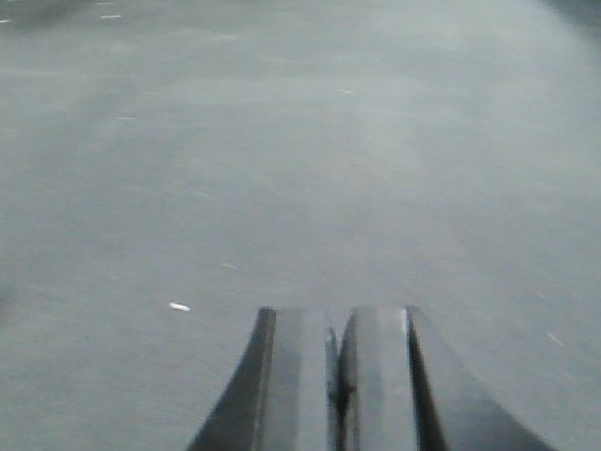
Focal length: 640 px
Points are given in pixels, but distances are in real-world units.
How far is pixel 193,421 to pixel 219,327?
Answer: The distance separating pixel 193,421 and pixel 219,327 is roughly 6.4 centimeters.
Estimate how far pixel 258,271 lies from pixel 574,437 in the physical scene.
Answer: Pixel 574,437 and pixel 258,271 sit about 20.1 centimeters from each other.
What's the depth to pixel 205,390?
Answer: Pixel 205,390 lies at roughly 33.1 centimeters from the camera.
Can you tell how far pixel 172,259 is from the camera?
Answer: Pixel 172,259 has a depth from the camera of 42.3 centimeters.
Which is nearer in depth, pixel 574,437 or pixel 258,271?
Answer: The nearer to the camera, of pixel 574,437 and pixel 258,271, is pixel 574,437.
